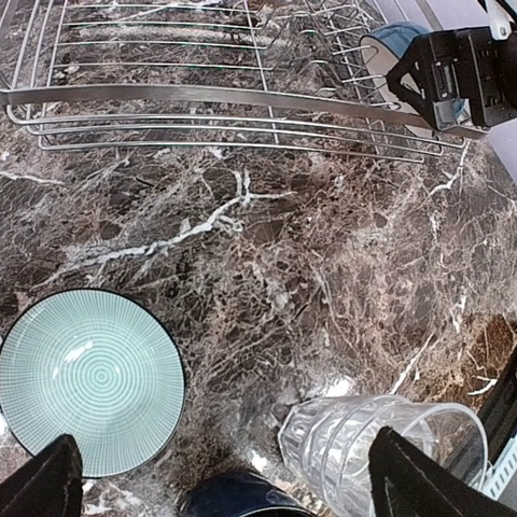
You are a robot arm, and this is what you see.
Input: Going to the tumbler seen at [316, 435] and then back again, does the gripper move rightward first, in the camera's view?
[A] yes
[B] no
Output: A
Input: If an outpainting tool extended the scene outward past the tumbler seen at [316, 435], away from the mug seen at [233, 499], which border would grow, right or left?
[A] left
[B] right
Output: B
